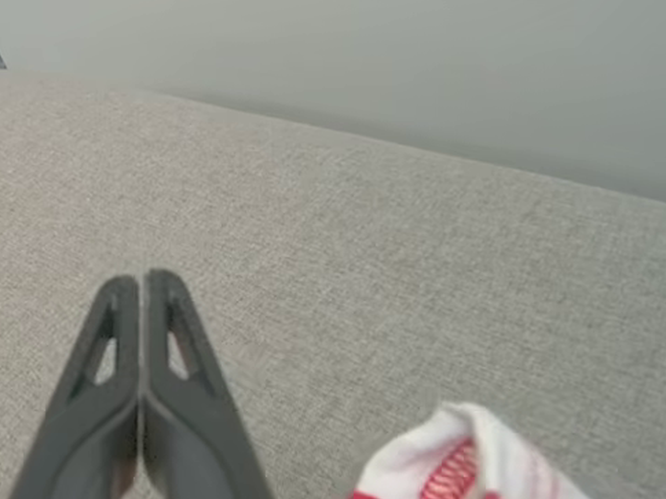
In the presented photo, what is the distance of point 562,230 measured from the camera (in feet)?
0.956

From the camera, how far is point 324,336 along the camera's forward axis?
0.259m

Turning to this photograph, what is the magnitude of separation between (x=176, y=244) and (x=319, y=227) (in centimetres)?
6.3

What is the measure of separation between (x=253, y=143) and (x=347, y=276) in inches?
4.11

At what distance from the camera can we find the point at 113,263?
29.4 centimetres

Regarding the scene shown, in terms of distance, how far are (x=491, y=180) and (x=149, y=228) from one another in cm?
15.0

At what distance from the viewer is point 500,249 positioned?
285 millimetres

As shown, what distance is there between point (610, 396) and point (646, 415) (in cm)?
1.0

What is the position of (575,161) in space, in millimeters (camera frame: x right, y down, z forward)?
(174, -66, 574)

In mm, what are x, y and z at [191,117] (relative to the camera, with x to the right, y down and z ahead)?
(-75, -72, 364)

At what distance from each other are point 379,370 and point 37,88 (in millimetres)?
293

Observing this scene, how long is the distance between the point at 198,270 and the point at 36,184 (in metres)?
0.118

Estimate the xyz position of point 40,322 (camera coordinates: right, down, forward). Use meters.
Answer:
(-0.125, 0.033, 0.275)

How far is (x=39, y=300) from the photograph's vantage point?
0.929 feet

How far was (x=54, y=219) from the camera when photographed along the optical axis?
1.042 feet

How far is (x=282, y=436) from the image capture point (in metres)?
0.229

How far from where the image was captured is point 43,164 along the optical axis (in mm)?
348

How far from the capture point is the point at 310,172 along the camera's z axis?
1.085ft
